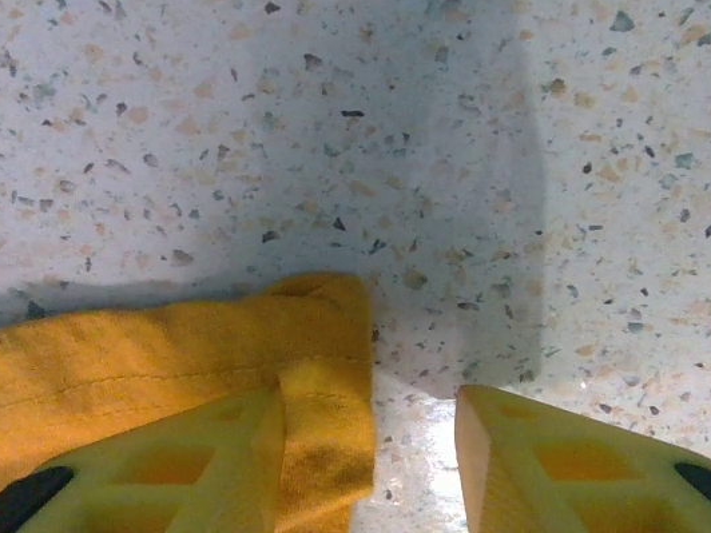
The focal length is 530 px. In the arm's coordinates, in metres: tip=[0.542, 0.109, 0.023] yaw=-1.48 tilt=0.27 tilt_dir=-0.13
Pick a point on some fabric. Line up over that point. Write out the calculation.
Fabric: pixel (31, 392)
Going straight down, the gripper lands at: (368, 408)
Offset right in the image ≈ -0.058 m
Offset up in the image ≈ 0.006 m
Image right, in the arm's axes = (cos(yaw), sin(yaw)) = (cos(-1.48), sin(-1.48)) = (0.091, -0.996)
Image up, in the arm's axes = (-sin(yaw), cos(yaw)) = (0.996, 0.091)
Move = offset right × image right + offset up × image up = -0.058 × (0.091, -0.996) + 0.006 × (0.996, 0.091) = (0.001, 0.058) m
New position = tip + move = (0.542, 0.109) + (0.001, 0.058) = (0.543, 0.167) m
Length of the move = √(0.001² + 0.058²) = 0.058 m
Lined up to begin with (within 0.02 m)? 0.058 ≥ 0.02, so no
